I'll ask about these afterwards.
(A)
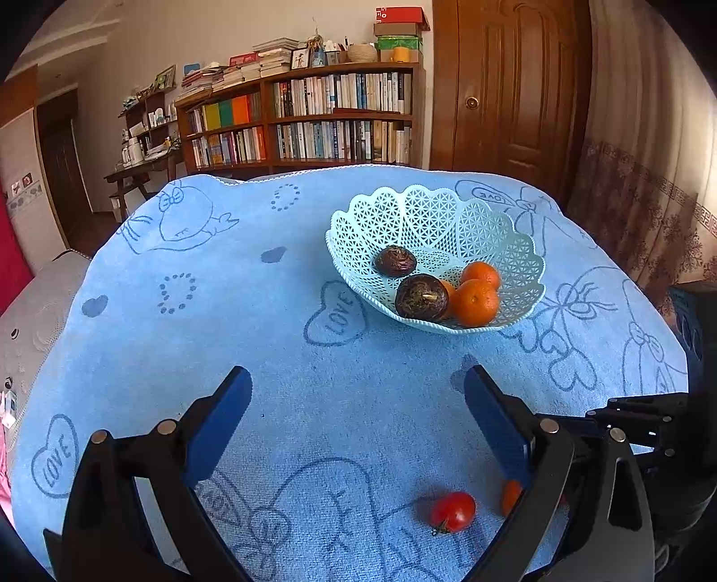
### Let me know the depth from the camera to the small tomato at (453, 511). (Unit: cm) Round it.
11

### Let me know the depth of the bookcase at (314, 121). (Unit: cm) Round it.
124

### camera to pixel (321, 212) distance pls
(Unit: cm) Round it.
40

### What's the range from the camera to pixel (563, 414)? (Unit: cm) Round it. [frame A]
16

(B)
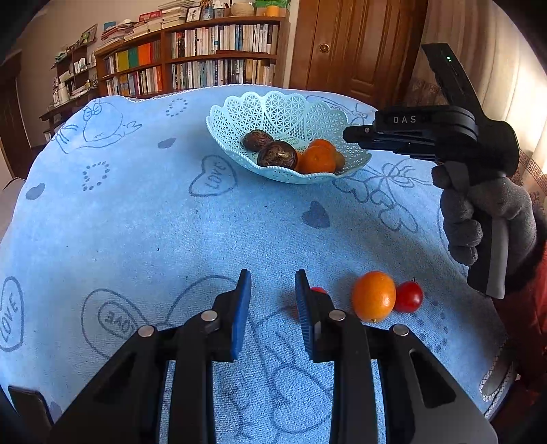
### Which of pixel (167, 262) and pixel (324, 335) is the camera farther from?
pixel (167, 262)

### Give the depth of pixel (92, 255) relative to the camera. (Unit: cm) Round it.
15

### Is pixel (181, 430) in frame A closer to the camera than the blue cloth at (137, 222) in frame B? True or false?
True.

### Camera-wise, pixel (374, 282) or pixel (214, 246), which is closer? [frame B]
pixel (374, 282)

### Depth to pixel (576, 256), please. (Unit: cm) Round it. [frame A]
33

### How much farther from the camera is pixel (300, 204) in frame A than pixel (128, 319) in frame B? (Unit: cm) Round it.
30

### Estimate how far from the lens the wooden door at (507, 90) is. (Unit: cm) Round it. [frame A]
93

